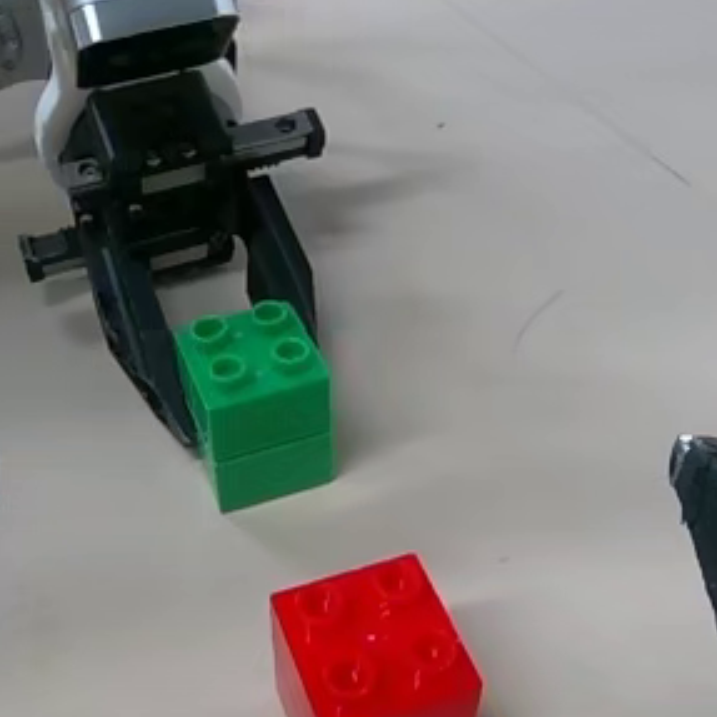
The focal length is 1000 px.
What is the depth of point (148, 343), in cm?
26.2
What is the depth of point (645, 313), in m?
0.292
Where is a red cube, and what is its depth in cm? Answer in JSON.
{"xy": [378, 680], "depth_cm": 16.8}
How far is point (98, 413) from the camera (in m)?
0.275
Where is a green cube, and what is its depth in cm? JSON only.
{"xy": [256, 375], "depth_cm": 22.6}
